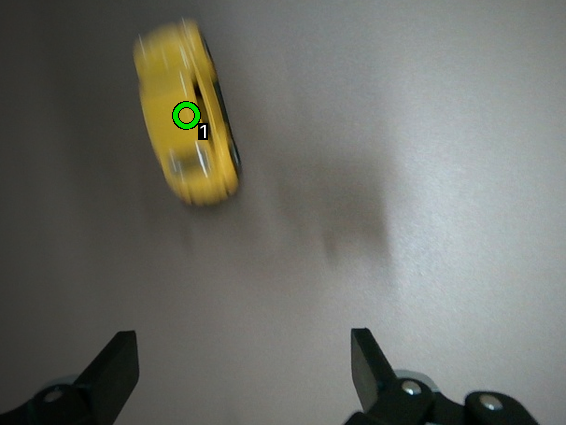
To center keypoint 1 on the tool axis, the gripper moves 33 millimeters left and 102 millimeters up.
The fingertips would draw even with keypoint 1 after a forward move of 41 millimeters.
